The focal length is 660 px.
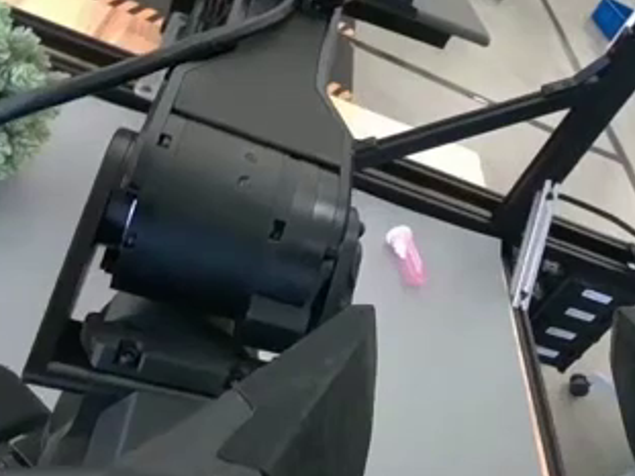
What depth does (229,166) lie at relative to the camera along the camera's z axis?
0.190 metres

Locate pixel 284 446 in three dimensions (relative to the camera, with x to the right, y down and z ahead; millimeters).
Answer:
(-3, 20, 65)

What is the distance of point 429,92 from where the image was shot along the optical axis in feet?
9.472

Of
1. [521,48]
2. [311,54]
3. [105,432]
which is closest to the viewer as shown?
[105,432]

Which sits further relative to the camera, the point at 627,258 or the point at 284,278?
the point at 627,258

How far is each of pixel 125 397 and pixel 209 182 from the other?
63mm

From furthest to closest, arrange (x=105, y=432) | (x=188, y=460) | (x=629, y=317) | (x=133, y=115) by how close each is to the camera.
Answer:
(x=133, y=115) > (x=105, y=432) > (x=629, y=317) > (x=188, y=460)

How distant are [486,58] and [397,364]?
3094 mm

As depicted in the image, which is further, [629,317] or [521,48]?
[521,48]

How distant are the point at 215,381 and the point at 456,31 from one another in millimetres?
983

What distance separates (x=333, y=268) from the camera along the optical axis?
0.646 feet

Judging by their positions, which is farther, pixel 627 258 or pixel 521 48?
pixel 521 48

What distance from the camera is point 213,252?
19.0 cm

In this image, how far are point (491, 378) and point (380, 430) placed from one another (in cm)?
14.4

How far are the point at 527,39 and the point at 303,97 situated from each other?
3997 millimetres

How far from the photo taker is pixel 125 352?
7.62 inches

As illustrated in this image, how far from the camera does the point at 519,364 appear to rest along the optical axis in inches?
25.70

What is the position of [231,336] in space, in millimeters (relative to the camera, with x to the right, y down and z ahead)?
(-25, 29, 207)

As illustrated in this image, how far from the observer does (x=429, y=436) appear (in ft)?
1.819

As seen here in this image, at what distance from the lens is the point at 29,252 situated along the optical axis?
0.541 metres

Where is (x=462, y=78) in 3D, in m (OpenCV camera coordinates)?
(0.693, -0.761, 3.073)

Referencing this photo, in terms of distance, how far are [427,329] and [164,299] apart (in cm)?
46.8

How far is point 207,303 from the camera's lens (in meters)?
0.200
